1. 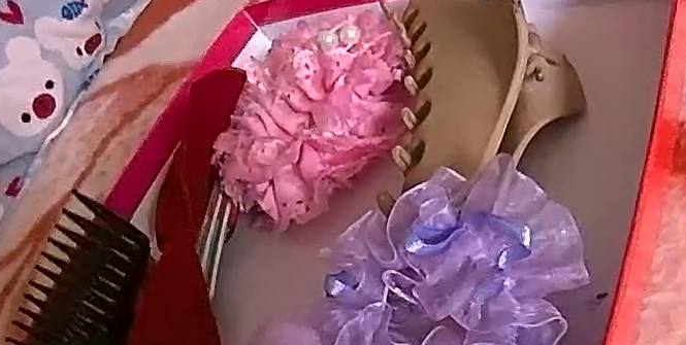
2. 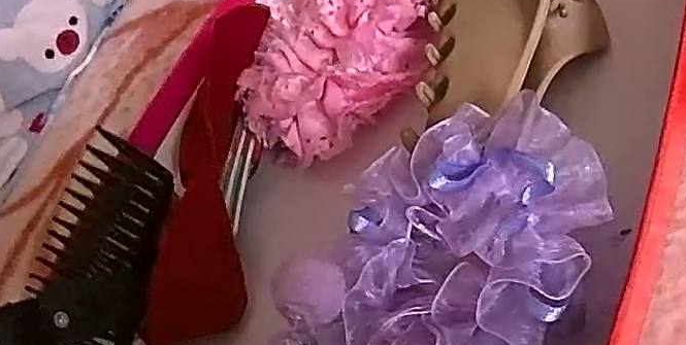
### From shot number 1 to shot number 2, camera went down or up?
down

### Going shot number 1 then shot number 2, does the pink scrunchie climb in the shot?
yes

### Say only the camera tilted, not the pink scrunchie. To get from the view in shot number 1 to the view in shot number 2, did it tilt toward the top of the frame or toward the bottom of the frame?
toward the bottom of the frame

